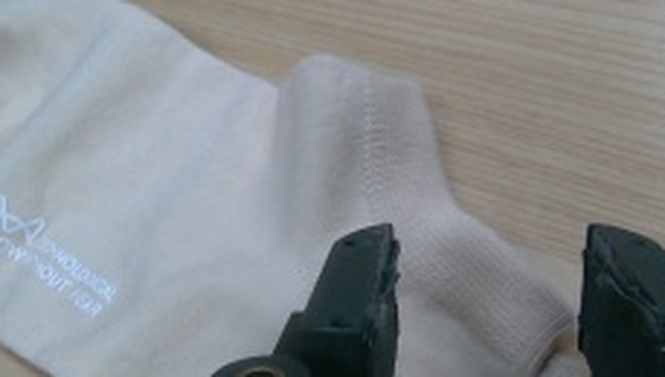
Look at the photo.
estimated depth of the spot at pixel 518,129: 14.2 cm
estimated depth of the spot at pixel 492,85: 15.0 cm
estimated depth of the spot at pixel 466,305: 10.1 cm
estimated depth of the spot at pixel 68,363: 13.7 cm
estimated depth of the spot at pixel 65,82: 18.2 cm
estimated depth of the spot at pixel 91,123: 17.3 cm
